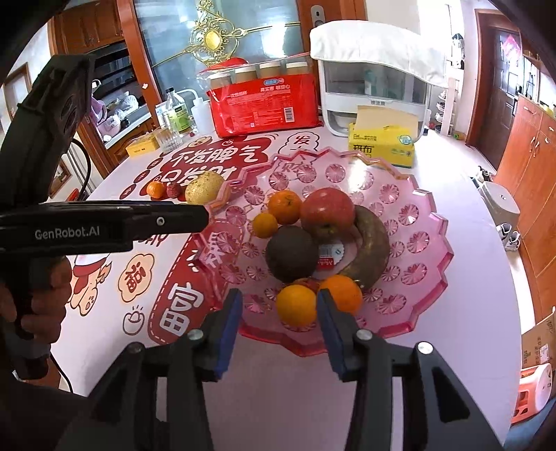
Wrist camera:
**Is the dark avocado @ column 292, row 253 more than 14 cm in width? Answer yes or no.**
no

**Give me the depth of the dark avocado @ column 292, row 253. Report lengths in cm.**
20.4 cm

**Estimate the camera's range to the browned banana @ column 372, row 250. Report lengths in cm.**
20.2 cm

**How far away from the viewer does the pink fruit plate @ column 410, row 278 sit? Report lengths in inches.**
6.9 in

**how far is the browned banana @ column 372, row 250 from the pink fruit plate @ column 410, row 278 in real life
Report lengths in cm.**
5.0 cm

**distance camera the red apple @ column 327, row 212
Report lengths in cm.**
22.5 cm

